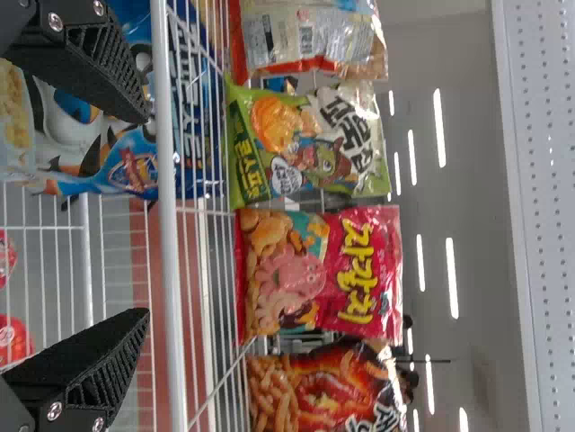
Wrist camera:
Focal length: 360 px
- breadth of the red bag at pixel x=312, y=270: 13.3 cm
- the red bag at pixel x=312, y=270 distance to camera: 40.8 cm
